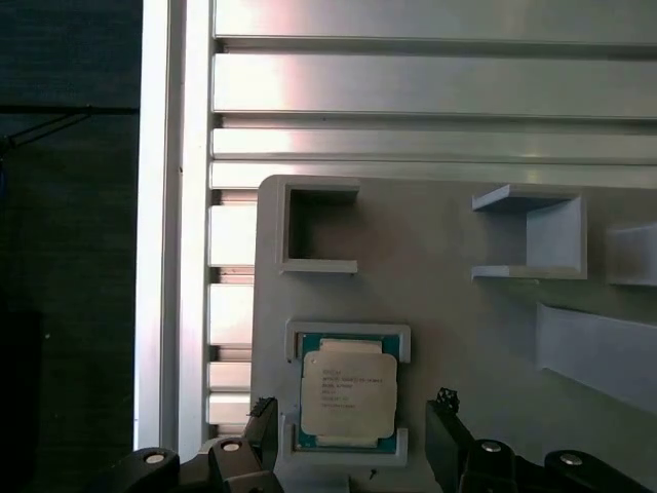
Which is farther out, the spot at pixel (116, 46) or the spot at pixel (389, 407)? the spot at pixel (116, 46)
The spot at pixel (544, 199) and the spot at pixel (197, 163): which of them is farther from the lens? the spot at pixel (197, 163)
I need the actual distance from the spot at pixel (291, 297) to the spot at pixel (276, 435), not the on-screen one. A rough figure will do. 0.07 m
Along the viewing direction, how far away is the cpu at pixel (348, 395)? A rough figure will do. 0.18 m
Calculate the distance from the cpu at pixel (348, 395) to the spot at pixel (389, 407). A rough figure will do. 0.02 m
